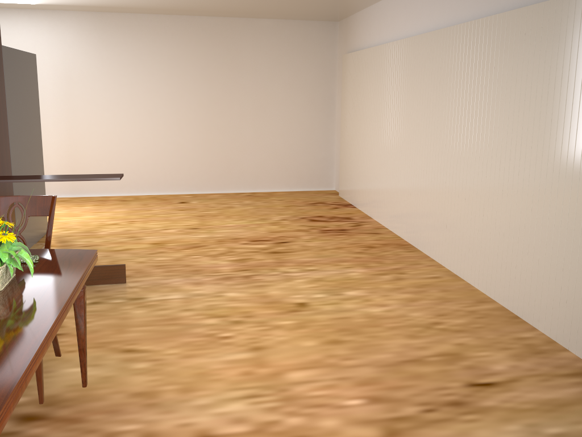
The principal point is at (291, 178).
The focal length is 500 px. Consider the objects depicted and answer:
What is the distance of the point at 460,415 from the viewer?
2.23 m

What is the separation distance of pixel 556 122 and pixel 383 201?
8.91 feet

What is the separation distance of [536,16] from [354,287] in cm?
215

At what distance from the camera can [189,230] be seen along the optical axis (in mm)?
5215

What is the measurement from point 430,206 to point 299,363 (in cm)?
225

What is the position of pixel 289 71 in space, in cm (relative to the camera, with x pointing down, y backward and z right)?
(-152, -720, -2)

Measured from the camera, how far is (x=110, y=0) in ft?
19.0

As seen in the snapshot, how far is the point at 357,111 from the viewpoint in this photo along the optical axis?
6.27 meters

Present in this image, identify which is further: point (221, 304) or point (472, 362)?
point (221, 304)

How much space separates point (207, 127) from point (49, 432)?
17.4 feet

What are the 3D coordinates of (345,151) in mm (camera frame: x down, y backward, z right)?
(-367, -6782, 740)

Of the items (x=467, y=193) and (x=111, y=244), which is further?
(x=111, y=244)

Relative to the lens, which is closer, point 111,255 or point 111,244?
point 111,255

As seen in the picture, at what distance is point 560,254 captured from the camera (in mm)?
2863

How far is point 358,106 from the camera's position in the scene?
6.22 m

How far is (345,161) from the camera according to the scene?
22.4ft

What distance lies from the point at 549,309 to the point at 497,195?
0.82 meters

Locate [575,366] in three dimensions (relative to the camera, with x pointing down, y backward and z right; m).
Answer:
(0.99, -2.64, 1.49)

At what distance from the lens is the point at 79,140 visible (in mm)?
6794

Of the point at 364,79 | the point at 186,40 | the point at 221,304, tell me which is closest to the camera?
the point at 221,304

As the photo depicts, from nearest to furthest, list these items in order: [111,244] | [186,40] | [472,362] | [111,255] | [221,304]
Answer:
[472,362] < [221,304] < [111,255] < [111,244] < [186,40]

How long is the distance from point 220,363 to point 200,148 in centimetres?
479

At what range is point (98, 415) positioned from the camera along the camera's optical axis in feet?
7.22
